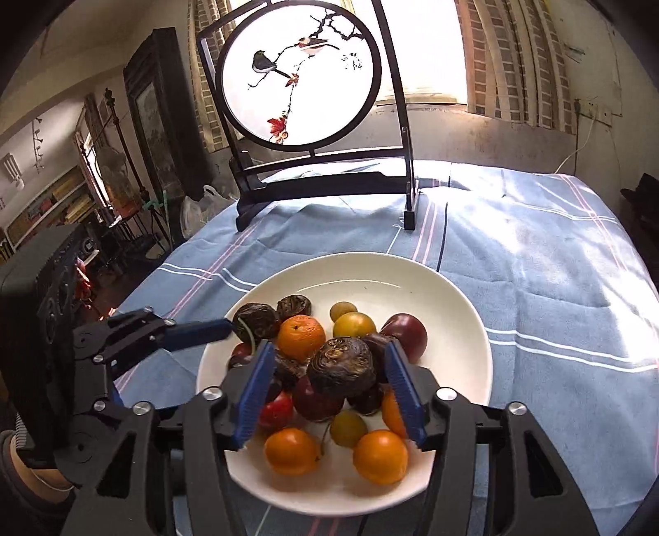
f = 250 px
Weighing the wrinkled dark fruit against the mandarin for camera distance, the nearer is the wrinkled dark fruit.
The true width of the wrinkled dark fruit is 4.2 centimeters.
